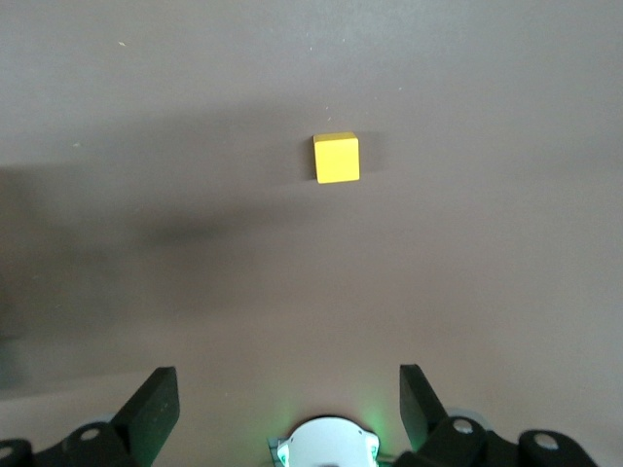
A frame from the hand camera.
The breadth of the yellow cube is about 49 mm.
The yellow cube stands 49 mm high.
